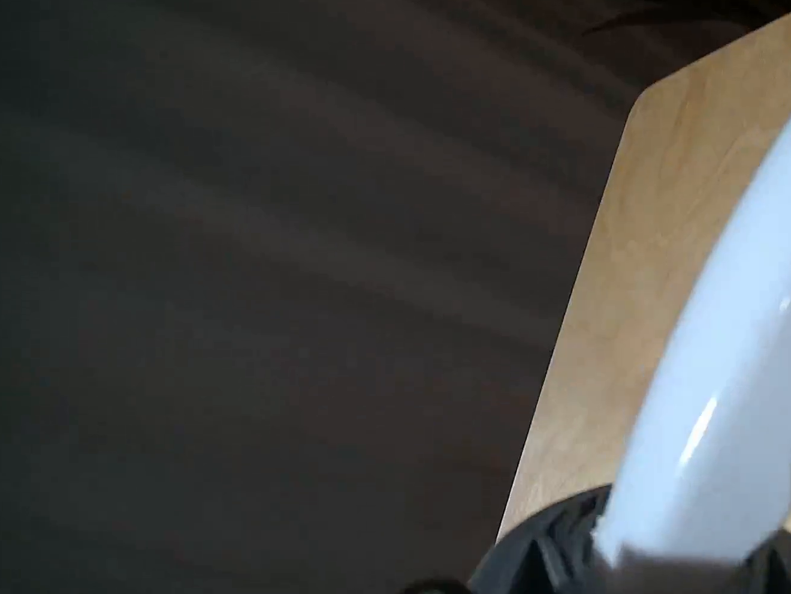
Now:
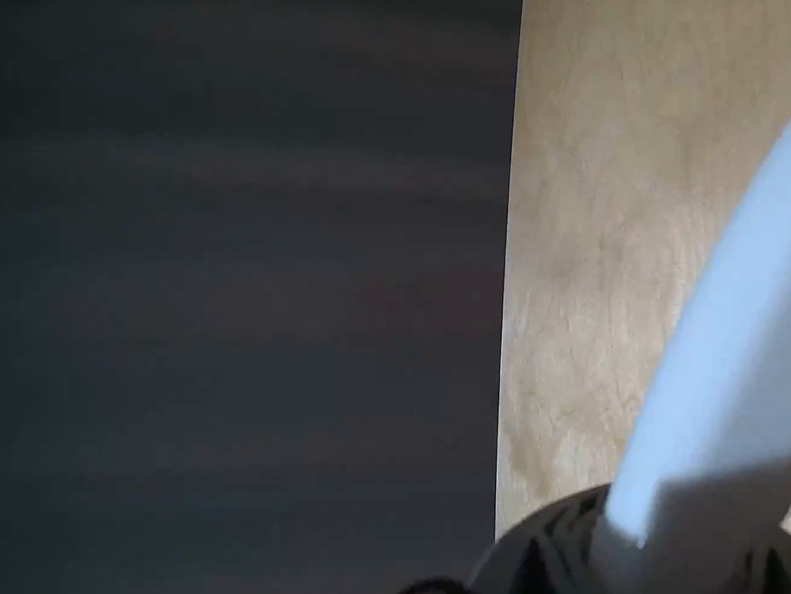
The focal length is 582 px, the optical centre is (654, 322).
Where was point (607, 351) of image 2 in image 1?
hidden
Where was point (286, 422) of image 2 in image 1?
[180, 497]
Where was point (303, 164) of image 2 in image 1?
[286, 236]
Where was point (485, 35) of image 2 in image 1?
[498, 166]
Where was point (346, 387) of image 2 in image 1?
[255, 475]
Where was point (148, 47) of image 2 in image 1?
[171, 72]
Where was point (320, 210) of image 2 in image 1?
[289, 285]
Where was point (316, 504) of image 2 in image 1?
out of view
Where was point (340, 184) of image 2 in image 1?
[316, 265]
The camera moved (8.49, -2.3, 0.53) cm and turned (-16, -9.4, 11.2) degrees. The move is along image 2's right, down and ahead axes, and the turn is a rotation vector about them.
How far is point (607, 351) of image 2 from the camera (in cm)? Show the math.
In image 1: hidden, so can't triangulate
Estimated depth ≈ 22.3 cm
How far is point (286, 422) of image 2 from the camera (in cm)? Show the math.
In image 1: (180, 497)
Lens distortion: too large to triangulate
Estimated depth ≈ 86.4 cm
